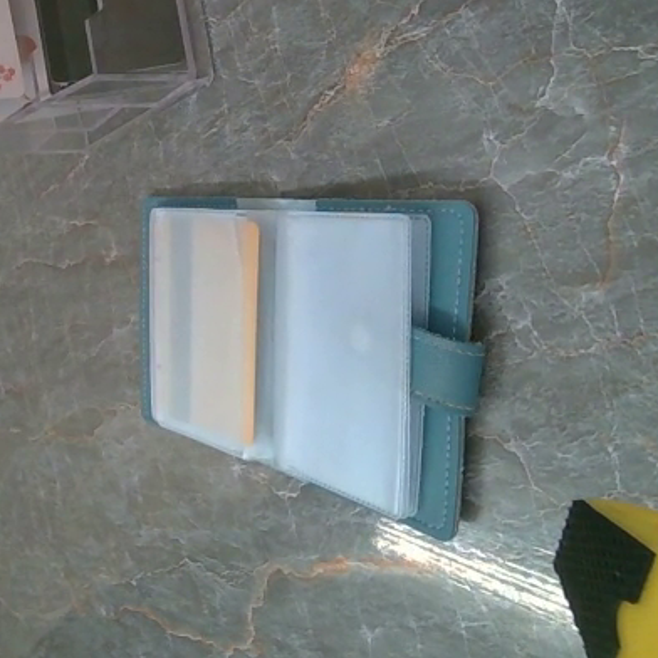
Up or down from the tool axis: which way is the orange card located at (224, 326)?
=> Down.
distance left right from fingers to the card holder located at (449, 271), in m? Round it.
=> Right 0.06 meters.
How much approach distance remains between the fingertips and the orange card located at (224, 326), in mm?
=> 154 millimeters.
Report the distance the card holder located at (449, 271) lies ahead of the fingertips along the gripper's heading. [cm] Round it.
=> 11 centimeters.
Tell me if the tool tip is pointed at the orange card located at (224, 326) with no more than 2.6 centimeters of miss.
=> No.
